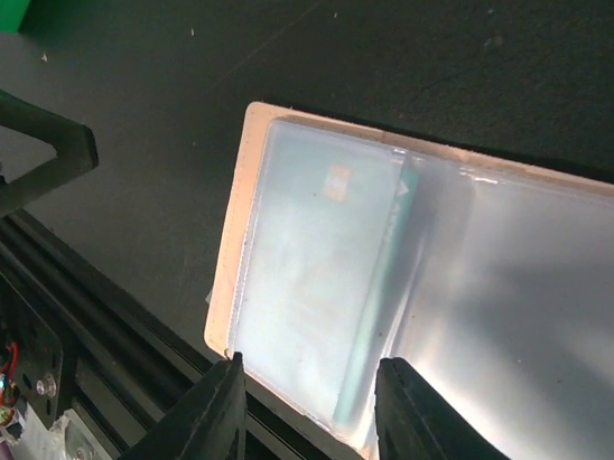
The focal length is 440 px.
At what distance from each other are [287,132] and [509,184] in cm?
7.5

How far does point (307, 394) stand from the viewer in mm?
152

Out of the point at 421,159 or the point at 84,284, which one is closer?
the point at 421,159

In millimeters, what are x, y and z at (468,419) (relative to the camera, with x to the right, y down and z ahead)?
(43, 51, 118)

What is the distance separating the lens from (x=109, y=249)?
24.6cm

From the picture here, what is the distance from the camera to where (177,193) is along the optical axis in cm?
20.5

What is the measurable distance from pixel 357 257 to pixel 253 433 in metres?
0.099

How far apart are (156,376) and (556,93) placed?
21.6 cm

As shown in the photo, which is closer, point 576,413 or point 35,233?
point 576,413

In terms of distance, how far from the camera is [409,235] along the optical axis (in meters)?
0.126

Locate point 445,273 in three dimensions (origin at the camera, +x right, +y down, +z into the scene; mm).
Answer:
(38, 12, 120)

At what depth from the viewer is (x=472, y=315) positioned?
0.379 feet

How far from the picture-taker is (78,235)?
269mm

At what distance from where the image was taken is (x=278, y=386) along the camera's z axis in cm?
16.0

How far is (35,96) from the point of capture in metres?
0.300

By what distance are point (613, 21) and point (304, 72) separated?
91mm

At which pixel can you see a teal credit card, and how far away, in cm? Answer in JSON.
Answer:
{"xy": [318, 262], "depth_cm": 14.6}

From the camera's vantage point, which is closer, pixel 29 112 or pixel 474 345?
pixel 474 345
